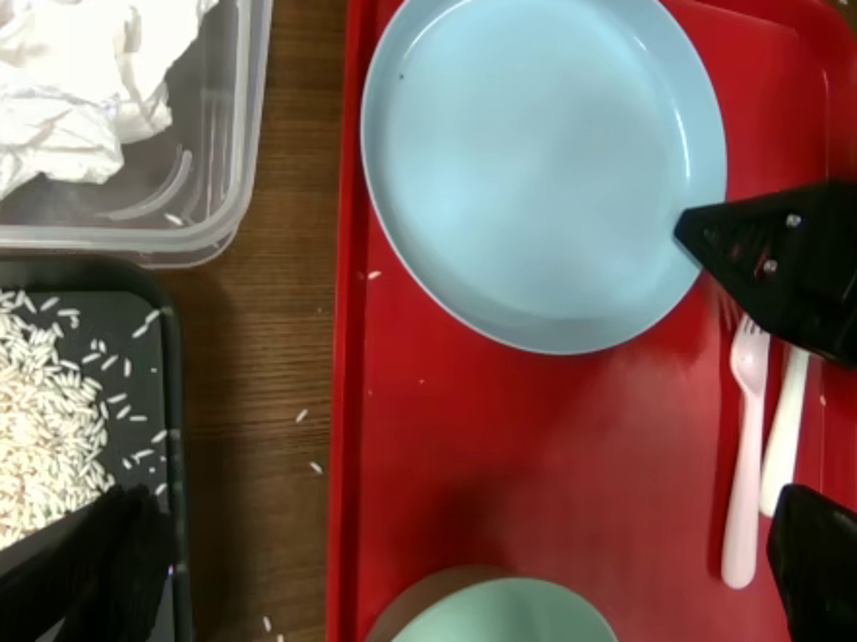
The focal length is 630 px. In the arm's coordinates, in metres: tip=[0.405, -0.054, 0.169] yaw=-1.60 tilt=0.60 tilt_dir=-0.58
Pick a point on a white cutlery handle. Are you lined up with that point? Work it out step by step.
White cutlery handle: pixel (743, 505)
Where the gripper would land if it went straight down: (321, 393)
Error right in the picture ~ 0.218 m
Error up in the picture ~ -0.064 m
Picture right, in the arm's axes = (cos(yaw), sin(yaw)) = (cos(-1.60), sin(-1.60)) = (-0.029, -1.000)
Picture up, in the arm's axes = (-sin(yaw), cos(yaw)) = (1.000, -0.029)
Move = error right * picture right + error up * picture up = 0.218 * (-0.029, -1.000) + (-0.064) * (1.000, -0.029) = (-0.070, -0.216) m
Target = tip + move = (0.405, -0.054) + (-0.070, -0.216) = (0.335, -0.270) m
Length of the move = sqrt((-0.070)**2 + (-0.216)**2) = 0.227 m
Lined up (within 0.02 m)? 0.227 >= 0.02, so no
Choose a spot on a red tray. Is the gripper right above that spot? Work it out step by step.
Red tray: pixel (532, 464)
Where the gripper would land if it went straight down: (321, 393)
Error right in the picture ~ 0.098 m
Error up in the picture ~ -0.035 m
Picture right, in the arm's axes = (cos(yaw), sin(yaw)) = (cos(-1.60), sin(-1.60)) = (-0.029, -1.000)
Picture up, in the arm's axes = (-sin(yaw), cos(yaw)) = (1.000, -0.029)
Move = error right * picture right + error up * picture up = 0.098 * (-0.029, -1.000) + (-0.035) * (1.000, -0.029) = (-0.038, -0.097) m
Target = tip + move = (0.405, -0.054) + (-0.038, -0.097) = (0.367, -0.151) m
Length of the move = sqrt((-0.038)**2 + (-0.097)**2) = 0.104 m
Lined up (within 0.02 m)? 0.104 >= 0.02, so no
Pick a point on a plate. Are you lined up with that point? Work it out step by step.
Plate: pixel (543, 150)
Where the gripper would land if it went straight down: (321, 393)
Error right in the picture ~ 0.100 m
Error up in the picture ~ 0.113 m
Picture right, in the arm's axes = (cos(yaw), sin(yaw)) = (cos(-1.60), sin(-1.60)) = (-0.029, -1.000)
Picture up, in the arm's axes = (-sin(yaw), cos(yaw)) = (1.000, -0.029)
Move = error right * picture right + error up * picture up = 0.100 * (-0.029, -1.000) + 0.113 * (1.000, -0.029) = (0.110, -0.103) m
Target = tip + move = (0.405, -0.054) + (0.110, -0.103) = (0.515, -0.157) m
Length of the move = sqrt(0.110**2 + (-0.103)**2) = 0.151 m
Lined up (within 0.02 m)? 0.151 >= 0.02, so no
